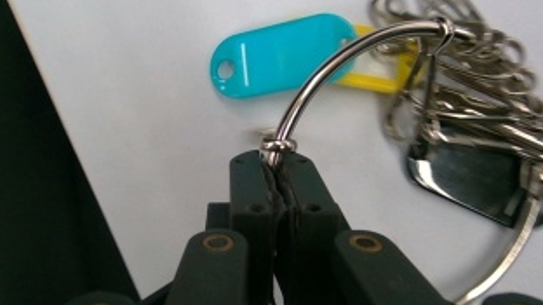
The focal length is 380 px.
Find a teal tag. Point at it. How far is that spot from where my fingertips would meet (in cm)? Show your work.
Where the fingertips would meet: pixel (266, 182), depth ≈ 11.2 cm
Teal tag: pixel (268, 58), depth ≈ 12.3 cm
Ahead = object depth - fingertip depth = 12.3 - 11.2 = 1.1 cm
Right of the fingertips ≈ 0.2 cm
Down from the fingertips ≈ -4.0 cm
Total distance = √(ahead² + right² + down²) = √(1.1² + 0.2² + (-4.0)²) = 4.2 cm
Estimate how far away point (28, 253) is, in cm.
22.8
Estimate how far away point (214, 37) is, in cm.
13.6
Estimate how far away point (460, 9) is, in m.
0.120
